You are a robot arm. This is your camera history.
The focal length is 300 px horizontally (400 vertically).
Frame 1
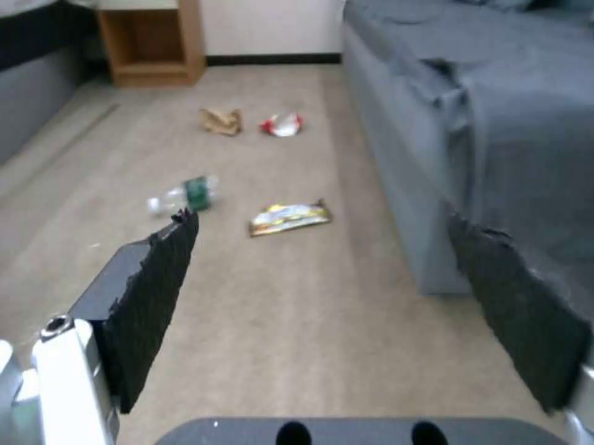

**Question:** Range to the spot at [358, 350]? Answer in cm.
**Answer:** 52.4 cm.

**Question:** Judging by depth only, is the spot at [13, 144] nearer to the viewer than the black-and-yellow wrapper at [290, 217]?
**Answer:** No.

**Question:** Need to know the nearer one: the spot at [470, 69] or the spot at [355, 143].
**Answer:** The spot at [470, 69].

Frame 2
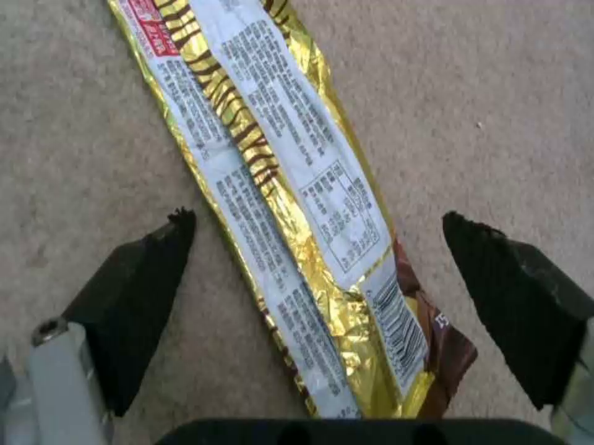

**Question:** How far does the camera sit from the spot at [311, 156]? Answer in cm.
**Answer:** 12.4 cm.

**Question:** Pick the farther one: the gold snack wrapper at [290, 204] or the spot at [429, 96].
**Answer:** The spot at [429, 96].

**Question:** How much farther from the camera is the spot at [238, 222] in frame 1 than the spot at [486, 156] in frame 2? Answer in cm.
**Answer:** 59.8 cm.

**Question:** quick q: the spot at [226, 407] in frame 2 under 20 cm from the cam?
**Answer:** Yes.

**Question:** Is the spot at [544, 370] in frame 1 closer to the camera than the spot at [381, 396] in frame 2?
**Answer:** Yes.

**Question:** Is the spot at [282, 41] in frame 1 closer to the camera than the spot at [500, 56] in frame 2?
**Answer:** No.

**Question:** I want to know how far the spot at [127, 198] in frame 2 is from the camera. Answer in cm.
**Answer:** 10.5 cm.

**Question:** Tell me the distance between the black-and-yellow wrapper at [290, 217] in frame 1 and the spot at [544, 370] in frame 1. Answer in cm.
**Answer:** 69.8 cm.

